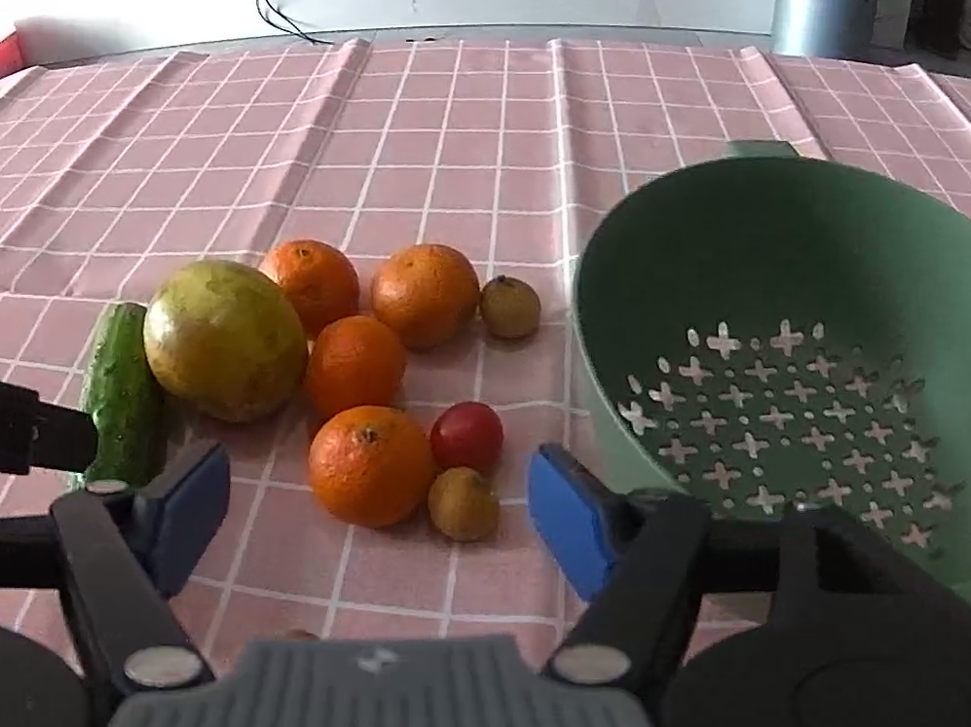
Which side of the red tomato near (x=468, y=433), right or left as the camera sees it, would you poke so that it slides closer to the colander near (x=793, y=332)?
left

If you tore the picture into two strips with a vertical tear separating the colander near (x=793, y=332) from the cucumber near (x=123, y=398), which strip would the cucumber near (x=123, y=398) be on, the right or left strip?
left

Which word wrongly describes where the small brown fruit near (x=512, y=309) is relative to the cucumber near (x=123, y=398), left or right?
left

